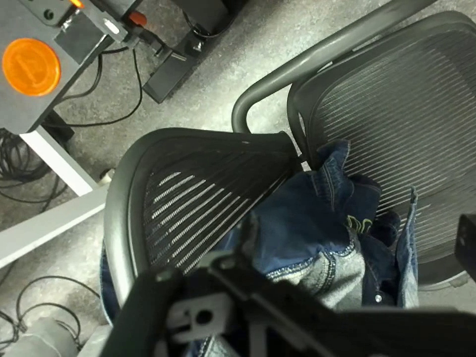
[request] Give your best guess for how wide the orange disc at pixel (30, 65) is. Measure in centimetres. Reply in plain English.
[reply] In reality, the orange disc at pixel (30, 65) is 7.2 cm wide.
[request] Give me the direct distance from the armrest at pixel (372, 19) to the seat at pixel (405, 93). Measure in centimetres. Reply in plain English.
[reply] The distance separating the armrest at pixel (372, 19) and the seat at pixel (405, 93) is roughly 30.8 cm.
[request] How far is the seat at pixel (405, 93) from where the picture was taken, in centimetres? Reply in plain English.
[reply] The image puts the seat at pixel (405, 93) at a depth of 77.6 cm.
